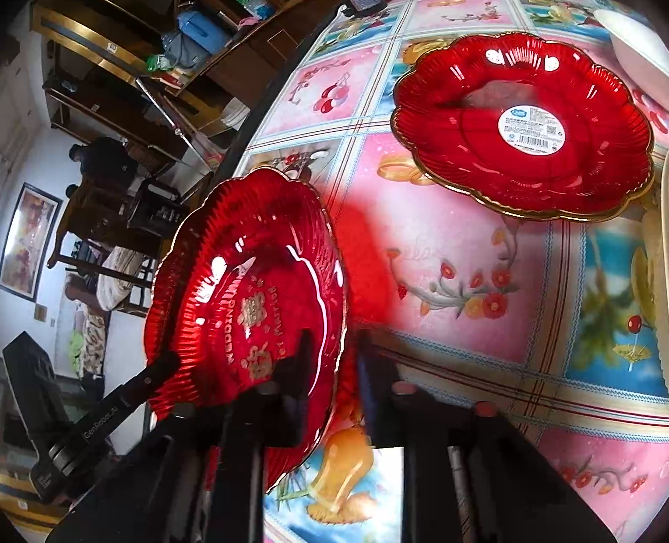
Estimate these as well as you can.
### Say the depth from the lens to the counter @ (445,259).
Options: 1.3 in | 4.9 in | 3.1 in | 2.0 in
4.9 in

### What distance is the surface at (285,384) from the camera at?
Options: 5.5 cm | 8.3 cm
8.3 cm

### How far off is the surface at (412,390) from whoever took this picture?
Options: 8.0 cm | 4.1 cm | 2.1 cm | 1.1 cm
8.0 cm

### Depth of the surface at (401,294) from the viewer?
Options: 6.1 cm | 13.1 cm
13.1 cm

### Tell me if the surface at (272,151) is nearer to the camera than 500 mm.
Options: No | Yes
Yes

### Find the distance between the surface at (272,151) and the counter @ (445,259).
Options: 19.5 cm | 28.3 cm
19.5 cm

